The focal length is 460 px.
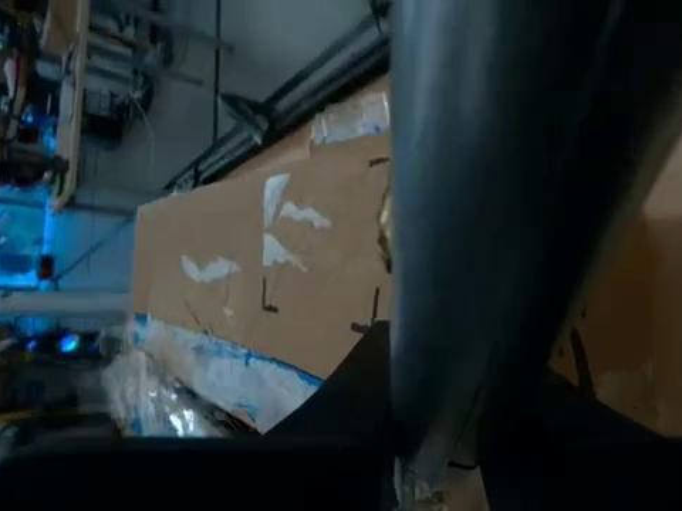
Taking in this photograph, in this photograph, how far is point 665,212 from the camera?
19.8 cm

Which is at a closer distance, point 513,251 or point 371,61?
point 513,251

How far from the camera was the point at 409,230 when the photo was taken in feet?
0.165

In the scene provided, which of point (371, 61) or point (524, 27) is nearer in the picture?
point (524, 27)

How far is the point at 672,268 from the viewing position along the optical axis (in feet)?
0.632

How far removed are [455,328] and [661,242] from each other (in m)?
0.197

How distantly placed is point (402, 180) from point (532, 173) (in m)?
0.014

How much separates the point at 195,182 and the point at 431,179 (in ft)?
2.125

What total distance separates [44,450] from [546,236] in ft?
0.151

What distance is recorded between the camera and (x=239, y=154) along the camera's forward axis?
1.840 ft

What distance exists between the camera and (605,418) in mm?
59

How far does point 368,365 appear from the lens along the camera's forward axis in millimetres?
79

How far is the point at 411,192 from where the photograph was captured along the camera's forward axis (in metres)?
0.047

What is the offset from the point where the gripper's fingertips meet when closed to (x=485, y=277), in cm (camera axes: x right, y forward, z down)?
(-0.7, -6.0, -1.7)

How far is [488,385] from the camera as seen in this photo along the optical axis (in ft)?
0.192

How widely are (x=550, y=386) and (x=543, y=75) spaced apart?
0.052m

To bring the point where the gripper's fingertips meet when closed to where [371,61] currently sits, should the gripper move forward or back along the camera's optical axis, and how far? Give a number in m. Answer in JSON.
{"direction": "forward", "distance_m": 0.277}

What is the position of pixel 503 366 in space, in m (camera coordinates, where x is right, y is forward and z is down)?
(0.020, 0.056, 0.014)

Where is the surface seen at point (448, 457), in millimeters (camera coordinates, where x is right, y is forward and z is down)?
(18, 75, 34)

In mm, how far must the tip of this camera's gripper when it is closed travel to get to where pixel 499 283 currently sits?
63

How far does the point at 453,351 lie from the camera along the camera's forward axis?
2.20 inches

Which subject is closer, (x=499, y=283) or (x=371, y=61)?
(x=499, y=283)

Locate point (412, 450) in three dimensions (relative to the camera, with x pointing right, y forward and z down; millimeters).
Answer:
(12, 75, 32)
